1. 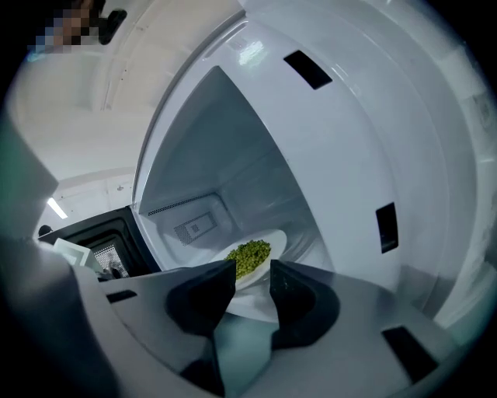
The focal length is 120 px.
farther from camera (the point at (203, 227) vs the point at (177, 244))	The point at (203, 227).
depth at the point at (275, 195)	334 mm.
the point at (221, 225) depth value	390 mm.
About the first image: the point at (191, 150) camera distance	124 mm.
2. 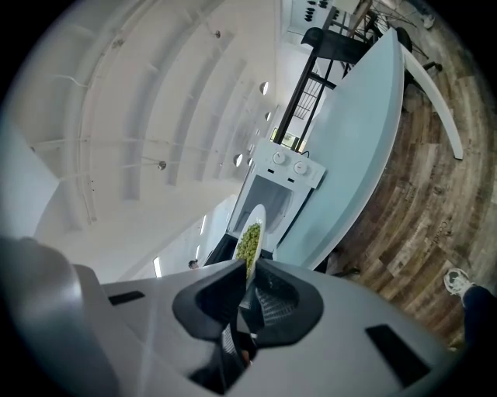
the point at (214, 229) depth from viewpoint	5574 mm.
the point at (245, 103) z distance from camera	4222 mm.
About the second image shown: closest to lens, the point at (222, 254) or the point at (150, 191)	The point at (222, 254).
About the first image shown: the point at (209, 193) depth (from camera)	379 mm.
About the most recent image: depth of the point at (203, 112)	3037 mm.
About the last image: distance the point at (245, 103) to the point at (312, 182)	5653 mm.
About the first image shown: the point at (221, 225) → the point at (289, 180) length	262 mm.
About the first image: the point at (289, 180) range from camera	304 mm.
